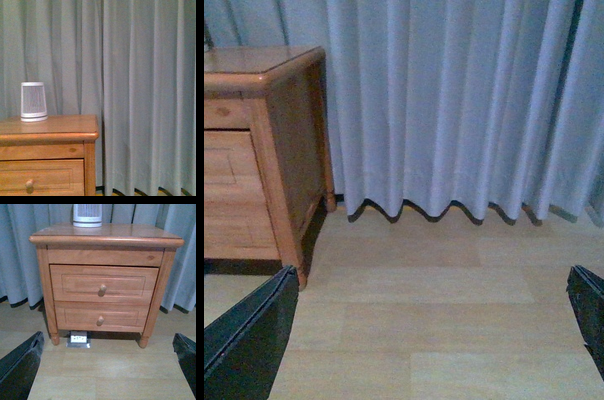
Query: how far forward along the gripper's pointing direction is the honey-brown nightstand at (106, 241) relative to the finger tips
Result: Approximately 41.5 cm
